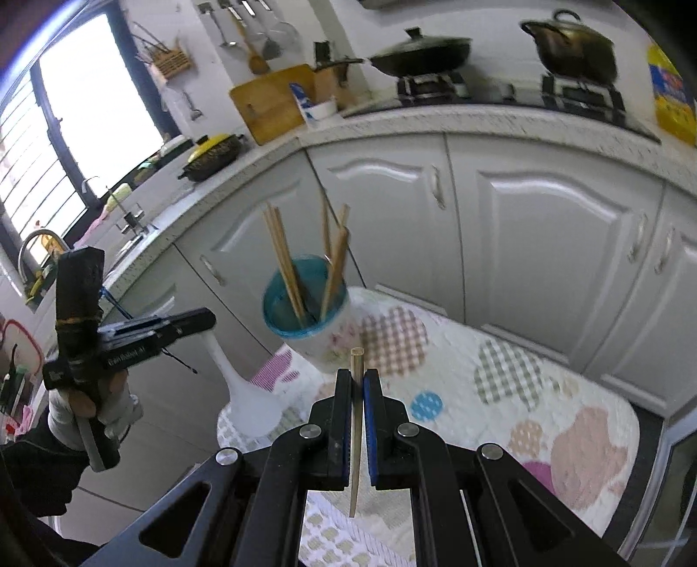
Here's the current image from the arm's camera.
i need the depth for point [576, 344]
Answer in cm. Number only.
54
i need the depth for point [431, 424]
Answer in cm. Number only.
31
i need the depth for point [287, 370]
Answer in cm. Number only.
44
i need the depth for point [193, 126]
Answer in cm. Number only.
82
